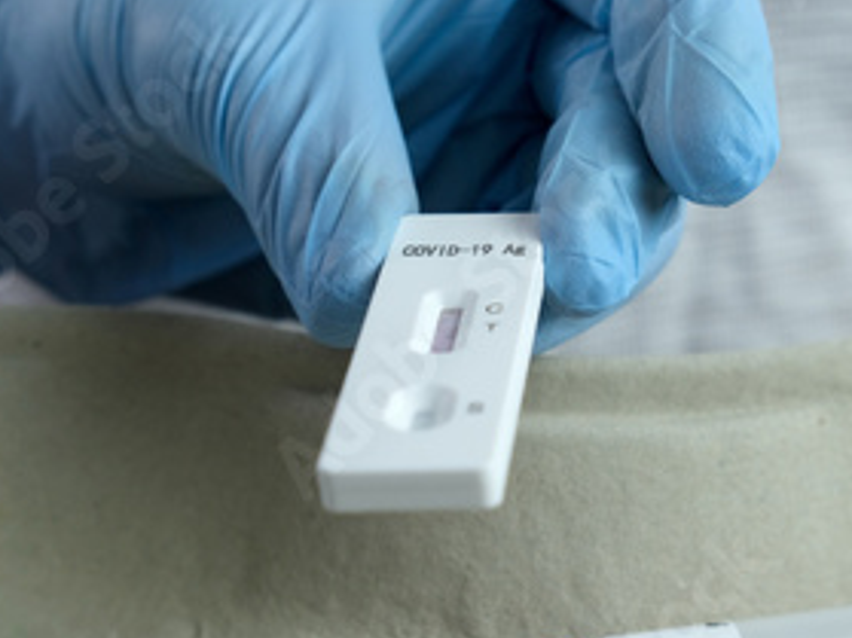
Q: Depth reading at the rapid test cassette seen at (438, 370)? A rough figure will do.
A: 22 centimetres
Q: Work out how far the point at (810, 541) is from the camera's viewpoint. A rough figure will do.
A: 27 centimetres
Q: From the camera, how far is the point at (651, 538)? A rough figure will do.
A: 27 centimetres
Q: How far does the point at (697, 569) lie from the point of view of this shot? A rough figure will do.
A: 27 centimetres
